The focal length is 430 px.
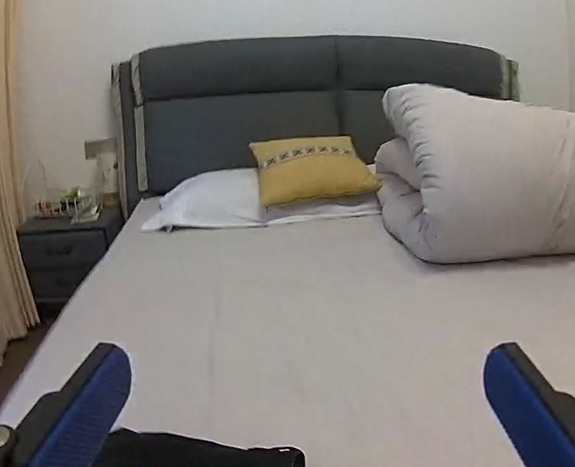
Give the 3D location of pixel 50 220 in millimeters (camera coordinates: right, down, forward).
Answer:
(-1033, -49, 1681)

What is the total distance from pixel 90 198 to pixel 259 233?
93.1cm

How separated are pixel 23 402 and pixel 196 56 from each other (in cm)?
155.3

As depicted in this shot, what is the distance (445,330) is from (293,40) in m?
1.451

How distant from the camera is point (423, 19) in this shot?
1.840 m

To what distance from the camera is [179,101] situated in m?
1.747

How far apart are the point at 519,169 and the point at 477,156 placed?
10.4 centimetres

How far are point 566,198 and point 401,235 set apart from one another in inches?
16.85

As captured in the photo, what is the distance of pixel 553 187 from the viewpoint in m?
0.839

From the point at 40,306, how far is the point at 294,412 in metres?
1.588

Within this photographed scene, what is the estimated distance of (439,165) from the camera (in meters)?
0.878

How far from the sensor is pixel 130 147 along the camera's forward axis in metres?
1.774

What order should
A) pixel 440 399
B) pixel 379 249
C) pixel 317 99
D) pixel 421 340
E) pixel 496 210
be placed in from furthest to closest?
1. pixel 317 99
2. pixel 379 249
3. pixel 496 210
4. pixel 421 340
5. pixel 440 399

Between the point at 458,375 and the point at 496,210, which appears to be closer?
the point at 458,375

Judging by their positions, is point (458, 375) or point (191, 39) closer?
point (458, 375)

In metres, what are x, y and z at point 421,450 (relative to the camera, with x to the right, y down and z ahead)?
(0.157, 0.260, 0.452)

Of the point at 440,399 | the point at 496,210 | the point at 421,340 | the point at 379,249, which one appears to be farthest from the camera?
the point at 379,249

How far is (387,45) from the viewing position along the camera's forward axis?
5.626 ft

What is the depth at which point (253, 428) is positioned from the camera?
51.7cm

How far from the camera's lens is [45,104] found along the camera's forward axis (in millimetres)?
1757

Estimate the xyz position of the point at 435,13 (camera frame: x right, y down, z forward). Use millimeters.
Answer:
(715, -1075, 1835)

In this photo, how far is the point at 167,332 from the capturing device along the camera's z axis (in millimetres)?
760
